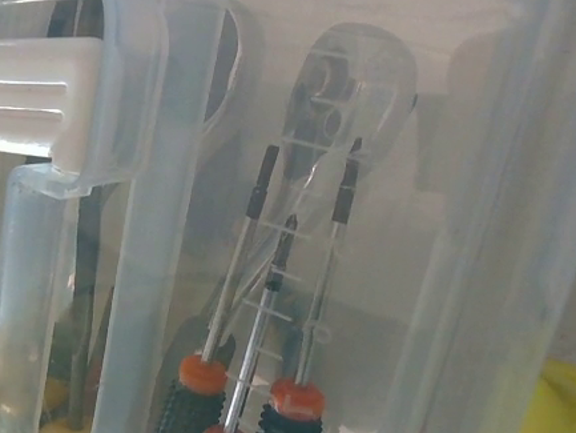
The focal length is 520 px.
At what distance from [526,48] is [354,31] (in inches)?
2.08

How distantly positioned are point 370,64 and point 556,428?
0.126 meters

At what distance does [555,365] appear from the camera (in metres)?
0.091

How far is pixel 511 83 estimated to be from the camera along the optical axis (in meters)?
0.163

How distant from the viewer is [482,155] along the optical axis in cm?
16.9

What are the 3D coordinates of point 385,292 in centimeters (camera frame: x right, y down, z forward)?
(3.3, 2.6, 18.5)

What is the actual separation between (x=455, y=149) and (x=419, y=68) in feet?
0.094

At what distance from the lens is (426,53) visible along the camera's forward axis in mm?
170

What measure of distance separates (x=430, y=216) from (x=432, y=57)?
5.1cm

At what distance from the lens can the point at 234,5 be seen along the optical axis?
7.66 inches

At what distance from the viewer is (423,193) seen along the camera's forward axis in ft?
0.583

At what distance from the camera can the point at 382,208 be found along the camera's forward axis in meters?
0.183

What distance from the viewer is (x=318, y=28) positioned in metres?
0.182

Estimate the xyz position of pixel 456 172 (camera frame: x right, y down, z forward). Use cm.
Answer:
(5.4, -1.4, 17.3)

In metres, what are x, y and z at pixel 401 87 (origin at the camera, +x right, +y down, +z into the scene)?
(0.037, -0.043, 0.175)

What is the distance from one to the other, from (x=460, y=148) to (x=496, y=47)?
32 mm

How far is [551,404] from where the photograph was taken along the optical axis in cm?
8.4
